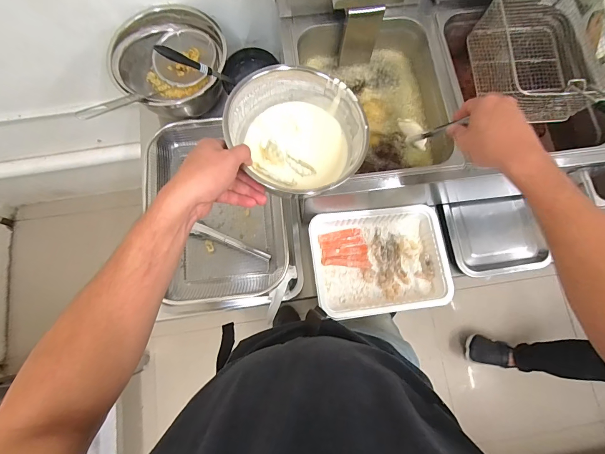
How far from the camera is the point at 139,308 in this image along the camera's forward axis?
12.91 inches

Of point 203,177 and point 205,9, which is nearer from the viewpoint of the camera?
point 203,177

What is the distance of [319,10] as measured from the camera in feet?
1.929

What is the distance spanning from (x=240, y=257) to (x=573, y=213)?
53.6cm

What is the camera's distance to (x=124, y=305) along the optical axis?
12.49 inches

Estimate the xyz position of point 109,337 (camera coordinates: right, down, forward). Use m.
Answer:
(-0.183, 0.105, 0.309)

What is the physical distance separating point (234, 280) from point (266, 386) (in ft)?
1.287

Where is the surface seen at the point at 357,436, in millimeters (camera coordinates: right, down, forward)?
(39, 147, 229)

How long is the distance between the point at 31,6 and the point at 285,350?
31.71 inches

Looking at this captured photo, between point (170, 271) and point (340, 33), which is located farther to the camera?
point (340, 33)

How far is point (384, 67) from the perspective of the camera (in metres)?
0.665

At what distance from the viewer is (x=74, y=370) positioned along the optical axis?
290 millimetres

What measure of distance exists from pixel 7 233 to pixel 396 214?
160.3cm

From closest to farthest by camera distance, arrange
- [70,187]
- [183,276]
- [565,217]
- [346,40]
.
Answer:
[565,217] → [346,40] → [183,276] → [70,187]

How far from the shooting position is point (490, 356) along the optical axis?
1257 mm

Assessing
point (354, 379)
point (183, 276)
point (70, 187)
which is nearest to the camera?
point (354, 379)

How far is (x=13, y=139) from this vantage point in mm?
967

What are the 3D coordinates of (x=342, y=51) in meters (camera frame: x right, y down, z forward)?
(0.076, -0.336, 0.624)

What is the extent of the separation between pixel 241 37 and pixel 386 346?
0.738 m

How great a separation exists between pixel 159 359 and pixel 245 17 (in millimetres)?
1286

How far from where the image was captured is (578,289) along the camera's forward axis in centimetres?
32.0

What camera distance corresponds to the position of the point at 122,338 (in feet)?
1.042

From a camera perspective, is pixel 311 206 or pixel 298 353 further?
pixel 311 206
